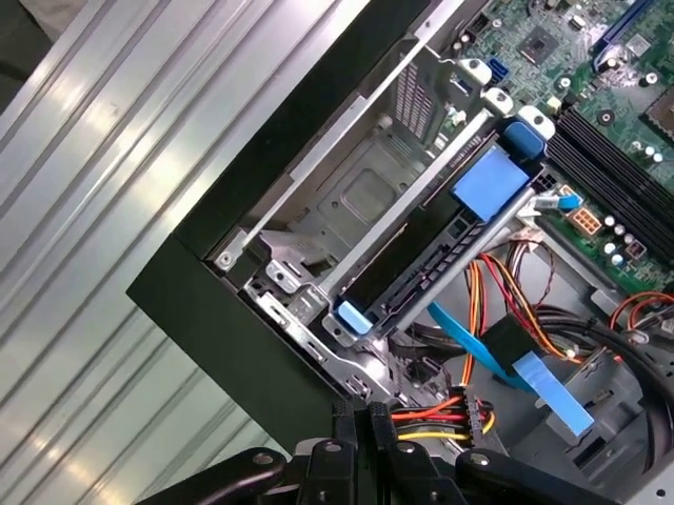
**Question:** Distance of the surface at 66,79 from camera < 200 mm? True or false?
**Answer:** false

**Question:** Depth reading at the power connector at 463,411 (millimetres)? Don't guess: give "None" if it isn't shown.
**Answer:** around 164 mm

